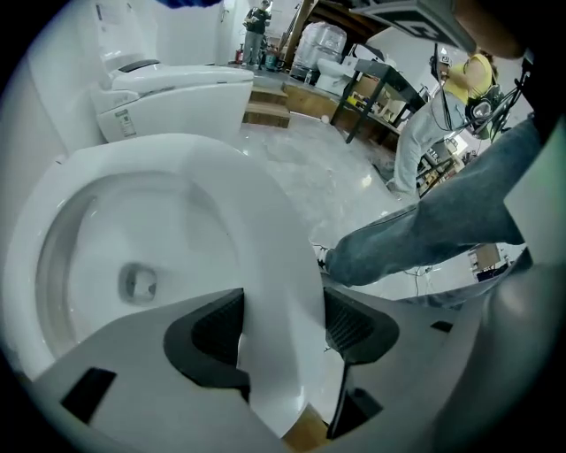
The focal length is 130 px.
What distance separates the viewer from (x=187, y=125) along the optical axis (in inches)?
13.65

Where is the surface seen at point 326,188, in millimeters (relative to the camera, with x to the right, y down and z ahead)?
(264, -215, 738)

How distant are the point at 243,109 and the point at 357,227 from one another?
0.780 metres

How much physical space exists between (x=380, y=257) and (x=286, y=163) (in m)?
0.711

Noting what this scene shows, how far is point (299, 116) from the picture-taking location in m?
1.201

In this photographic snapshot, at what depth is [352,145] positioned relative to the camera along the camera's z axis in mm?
1160

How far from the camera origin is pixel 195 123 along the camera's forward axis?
356 millimetres

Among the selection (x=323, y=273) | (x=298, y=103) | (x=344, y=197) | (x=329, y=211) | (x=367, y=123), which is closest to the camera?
(x=323, y=273)

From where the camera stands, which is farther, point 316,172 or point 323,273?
point 316,172

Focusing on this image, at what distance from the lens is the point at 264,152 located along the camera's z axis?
30.48 inches

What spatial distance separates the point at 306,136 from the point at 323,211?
0.760 meters

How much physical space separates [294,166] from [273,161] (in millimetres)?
126

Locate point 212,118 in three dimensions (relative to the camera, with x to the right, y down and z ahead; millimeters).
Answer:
(-251, -393, 374)

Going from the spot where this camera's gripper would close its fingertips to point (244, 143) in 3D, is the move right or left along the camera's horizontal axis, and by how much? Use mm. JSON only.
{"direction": "left", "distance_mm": 251}

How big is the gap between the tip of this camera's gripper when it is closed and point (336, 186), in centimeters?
79.9

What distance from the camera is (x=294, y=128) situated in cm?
102.1

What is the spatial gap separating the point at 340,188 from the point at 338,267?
563 millimetres

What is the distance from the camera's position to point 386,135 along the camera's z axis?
1343 millimetres

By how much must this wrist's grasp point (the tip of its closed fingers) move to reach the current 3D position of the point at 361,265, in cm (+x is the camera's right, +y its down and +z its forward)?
(19.3, 4.9, 18.9)

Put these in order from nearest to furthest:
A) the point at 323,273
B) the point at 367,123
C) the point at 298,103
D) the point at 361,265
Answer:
the point at 361,265 < the point at 323,273 < the point at 298,103 < the point at 367,123

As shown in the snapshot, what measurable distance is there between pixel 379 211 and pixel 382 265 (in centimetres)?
71.2

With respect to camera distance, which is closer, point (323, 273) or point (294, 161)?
point (323, 273)

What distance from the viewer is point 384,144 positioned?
1.471 metres

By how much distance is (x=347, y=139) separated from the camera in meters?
1.148

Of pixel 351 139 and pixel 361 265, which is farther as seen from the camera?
pixel 351 139

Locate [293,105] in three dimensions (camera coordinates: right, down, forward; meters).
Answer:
(0.124, -1.279, 1.128)

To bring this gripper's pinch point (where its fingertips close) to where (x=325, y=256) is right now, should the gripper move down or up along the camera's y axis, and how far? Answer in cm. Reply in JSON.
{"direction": "down", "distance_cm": 6.0}
